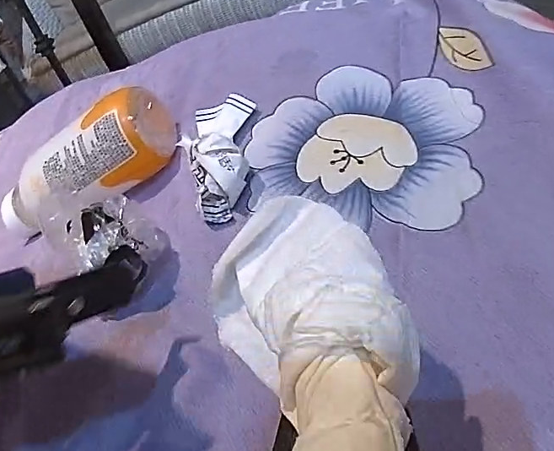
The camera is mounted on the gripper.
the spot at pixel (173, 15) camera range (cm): 133.5
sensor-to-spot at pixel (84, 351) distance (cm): 25.3
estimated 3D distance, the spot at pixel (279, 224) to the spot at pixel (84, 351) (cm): 16.6
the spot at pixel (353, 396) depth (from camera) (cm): 8.6
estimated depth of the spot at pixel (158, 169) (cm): 32.4
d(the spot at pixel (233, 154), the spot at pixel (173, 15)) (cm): 121.2
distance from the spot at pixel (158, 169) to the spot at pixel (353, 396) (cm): 26.3
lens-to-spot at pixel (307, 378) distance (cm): 9.5
